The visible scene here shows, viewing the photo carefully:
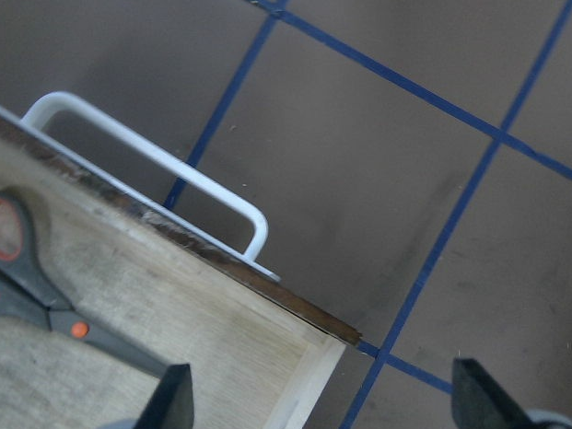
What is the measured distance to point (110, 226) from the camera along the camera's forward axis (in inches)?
11.62

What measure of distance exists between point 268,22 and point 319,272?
0.775 feet

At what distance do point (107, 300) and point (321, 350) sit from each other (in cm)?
14.7

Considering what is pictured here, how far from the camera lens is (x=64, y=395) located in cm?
27.8

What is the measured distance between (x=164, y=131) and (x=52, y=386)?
0.224 meters

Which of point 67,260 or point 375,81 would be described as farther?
point 375,81

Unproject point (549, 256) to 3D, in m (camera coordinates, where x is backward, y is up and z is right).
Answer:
(-0.410, -0.040, 0.254)

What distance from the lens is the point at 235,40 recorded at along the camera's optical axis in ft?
1.286

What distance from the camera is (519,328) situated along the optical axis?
411mm

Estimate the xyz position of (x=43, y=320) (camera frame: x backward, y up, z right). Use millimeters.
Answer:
(-275, -69, -156)

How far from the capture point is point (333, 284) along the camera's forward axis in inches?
15.85

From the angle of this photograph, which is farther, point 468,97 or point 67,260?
point 468,97

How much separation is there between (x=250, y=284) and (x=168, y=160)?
9.5cm

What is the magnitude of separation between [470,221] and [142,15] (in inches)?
14.13

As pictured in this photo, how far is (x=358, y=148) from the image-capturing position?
40.0 cm

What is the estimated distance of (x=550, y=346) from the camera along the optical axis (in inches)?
16.27

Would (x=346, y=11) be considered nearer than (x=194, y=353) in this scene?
No

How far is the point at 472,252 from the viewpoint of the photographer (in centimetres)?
40.7

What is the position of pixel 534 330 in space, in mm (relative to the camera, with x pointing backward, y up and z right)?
(-412, -112, 241)

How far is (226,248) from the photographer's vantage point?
0.831ft

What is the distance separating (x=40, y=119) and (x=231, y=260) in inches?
5.86
